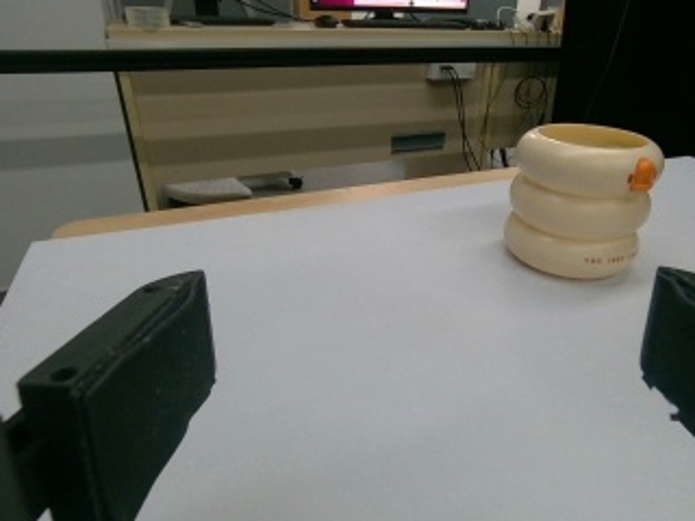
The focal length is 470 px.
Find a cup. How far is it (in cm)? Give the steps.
Location: (583, 200)
Opposite edges: (510, 189), (647, 212)
Size in pixels = √((647 - 510)² + (212 - 189)²) = 139 px
True size ≈ 9.7 cm
Depth = focal length · true size / size in pixels = 470 · 9.7 / 139 = 32.8 cm
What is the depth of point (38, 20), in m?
1.10
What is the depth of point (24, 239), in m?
1.29
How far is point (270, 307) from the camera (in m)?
0.32
